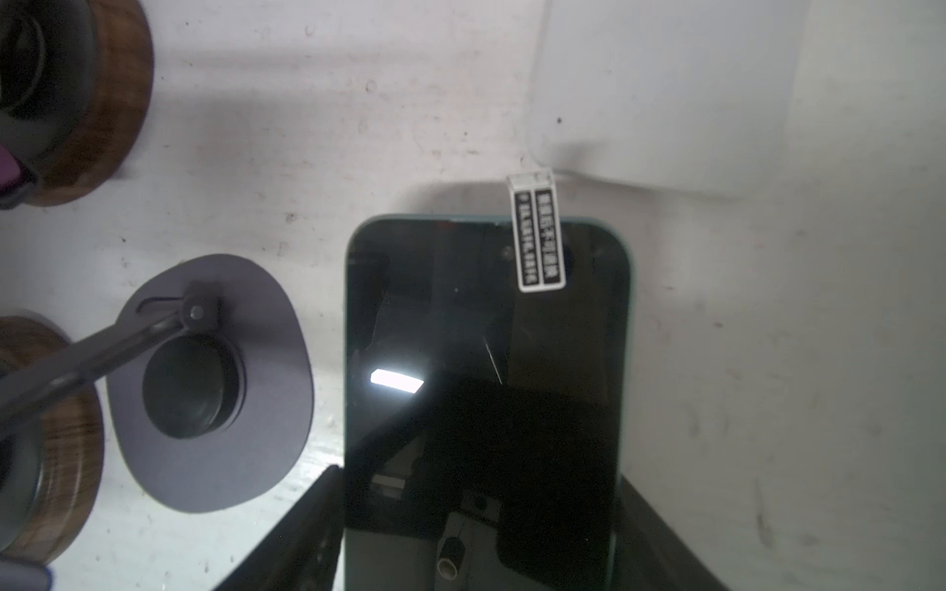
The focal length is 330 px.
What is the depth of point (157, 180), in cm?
12.5
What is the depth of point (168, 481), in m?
0.12
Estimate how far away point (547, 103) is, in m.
0.10
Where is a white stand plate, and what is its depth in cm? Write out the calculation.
Pixel: (666, 103)
Endpoints: (532, 70), (790, 102)
Size in pixels = √((790 - 532)² + (102 - 70)²) = 260 px
Actual size ≈ 7.0 cm
Distance from the camera = focal length · actual size / size in pixels = 330 · 7.0 / 260 = 8.9 cm
